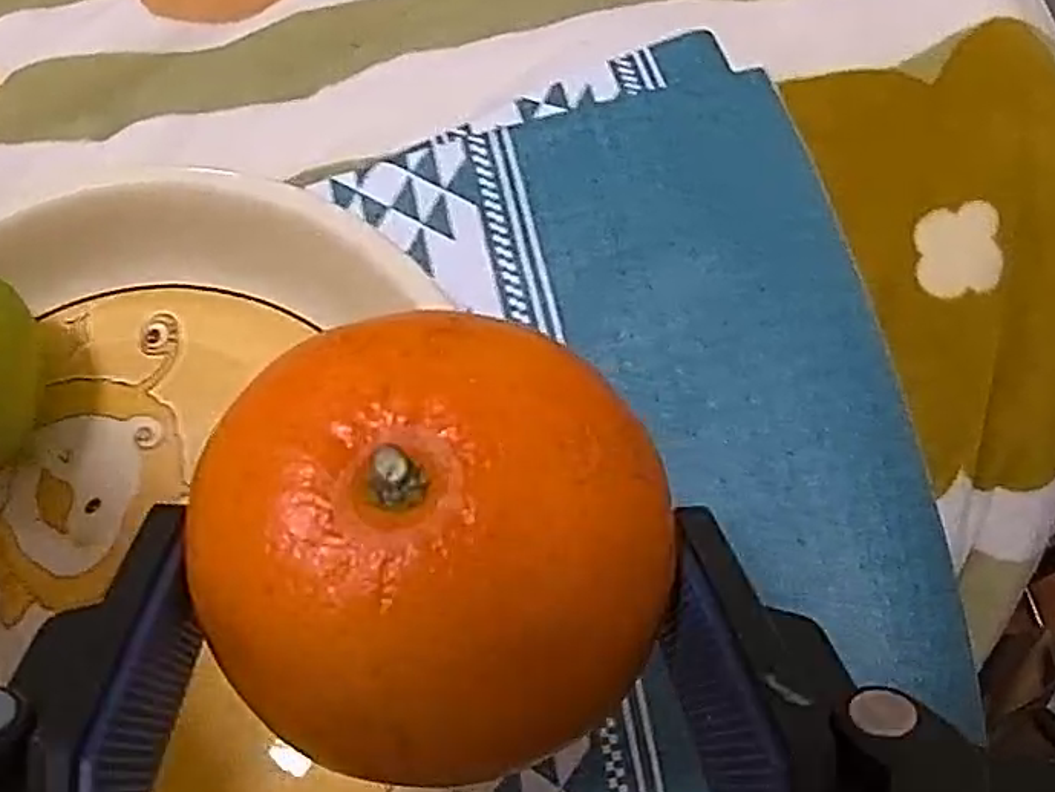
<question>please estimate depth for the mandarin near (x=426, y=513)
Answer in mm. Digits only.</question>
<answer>96</answer>
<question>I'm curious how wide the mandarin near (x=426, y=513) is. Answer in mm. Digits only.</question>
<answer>56</answer>
